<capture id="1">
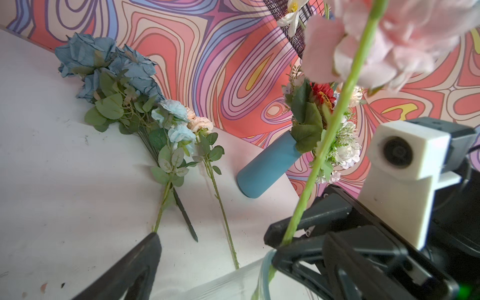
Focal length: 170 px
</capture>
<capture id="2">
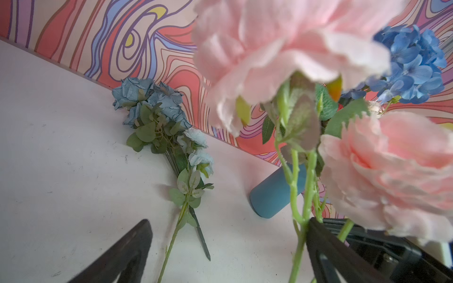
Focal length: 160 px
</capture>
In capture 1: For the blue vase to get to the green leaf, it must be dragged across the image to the left.
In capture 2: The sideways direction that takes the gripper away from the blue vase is left.
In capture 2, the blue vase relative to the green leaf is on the right.
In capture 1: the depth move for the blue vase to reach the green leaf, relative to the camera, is closer
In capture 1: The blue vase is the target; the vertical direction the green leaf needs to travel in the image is down.
